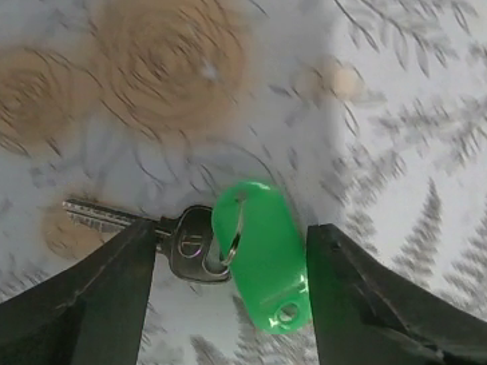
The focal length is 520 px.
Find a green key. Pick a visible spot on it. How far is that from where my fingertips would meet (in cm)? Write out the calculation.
Where the fingertips would meet: at (228, 235), depth ≈ 14.9 cm
Green key: at (257, 233), depth ≈ 14.6 cm
Forward = object depth − fingertip depth = 14.6 − 14.9 = -0.3 cm
Right of the fingertips ≈ 0.8 cm
Down from the fingertips ≈ -0.1 cm
Total distance = √(forward² + right² + down²) = √((-0.3)² + 0.8² + (-0.1)²) = 0.9 cm
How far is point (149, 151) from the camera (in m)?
0.146
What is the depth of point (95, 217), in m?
0.150
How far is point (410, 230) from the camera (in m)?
0.153
